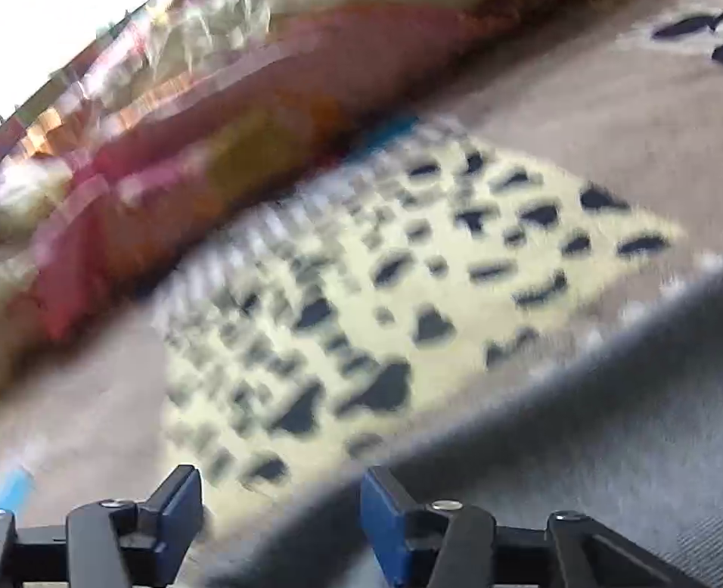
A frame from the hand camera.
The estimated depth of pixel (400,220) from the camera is 39.6 cm.
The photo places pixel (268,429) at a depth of 28.6 cm.
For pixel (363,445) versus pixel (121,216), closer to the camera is pixel (363,445).
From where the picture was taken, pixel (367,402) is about 26.2 cm away.
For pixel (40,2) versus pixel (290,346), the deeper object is pixel (40,2).
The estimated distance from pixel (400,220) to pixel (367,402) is 17.0 cm.
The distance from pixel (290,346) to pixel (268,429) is 6.6 cm.
